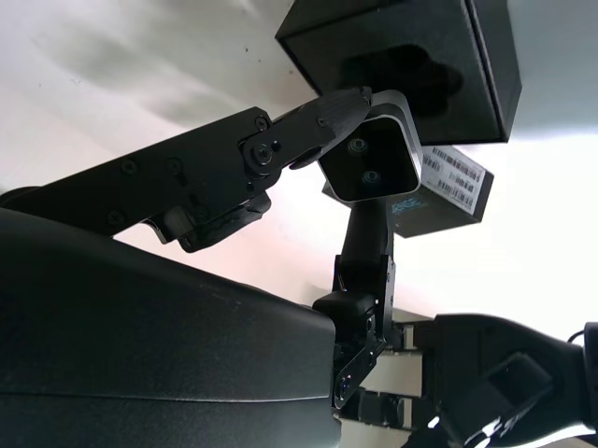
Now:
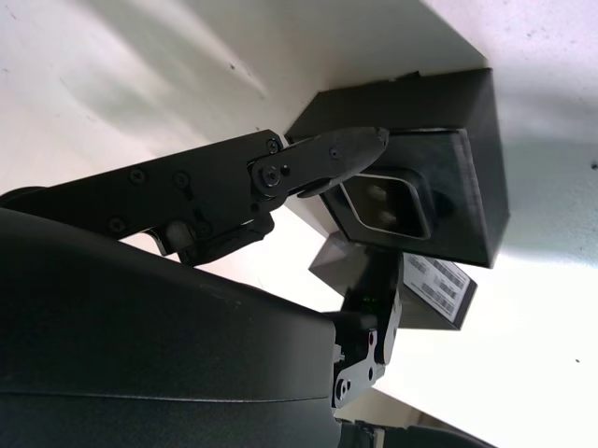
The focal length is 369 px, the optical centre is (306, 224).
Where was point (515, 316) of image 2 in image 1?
[535, 202]
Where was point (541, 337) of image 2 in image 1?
[563, 218]
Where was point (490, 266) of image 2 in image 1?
[505, 140]
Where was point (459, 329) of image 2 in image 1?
[480, 219]
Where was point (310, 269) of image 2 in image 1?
[324, 191]
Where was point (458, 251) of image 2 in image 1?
[470, 131]
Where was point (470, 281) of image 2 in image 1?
[486, 172]
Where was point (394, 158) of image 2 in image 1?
[393, 35]
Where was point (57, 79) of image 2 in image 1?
[30, 45]
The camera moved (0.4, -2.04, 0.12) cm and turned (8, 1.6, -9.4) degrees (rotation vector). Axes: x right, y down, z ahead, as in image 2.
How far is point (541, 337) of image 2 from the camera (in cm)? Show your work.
In image 1: (563, 218)
Lens distortion: small
Without the rotation = (563, 218) rotated by (-8, -1.6, 9.4) degrees = (545, 310)
Disparity in y = 310 - 337 = -27 px
Pixels from centre = 310 - 224 = 86 px
Depth = (focal length * move down - pixels from centre * move ahead) / disparity = (369 * (-2.04) - 86 * 0.12) / (-27) = (-752.76 - 10.32) / (-27) = -763.08 / (-27) = 28.3 cm
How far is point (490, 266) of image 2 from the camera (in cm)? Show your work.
In image 1: (505, 140)
Lens distortion: small
Without the rotation = (505, 140) rotated by (-8, -1.6, 9.4) degrees = (496, 225)
Disparity in y = 225 - 266 = -41 px
Pixels from centre = 225 - 224 = 1 px
Depth = (focal length * move down - pixels from centre * move ahead) / disparity = (369 * (-2.04) - 1 * 0.12) / (-41) = (-752.76 - 0.12) / (-41) = -752.88 / (-41) = 18.4 cm
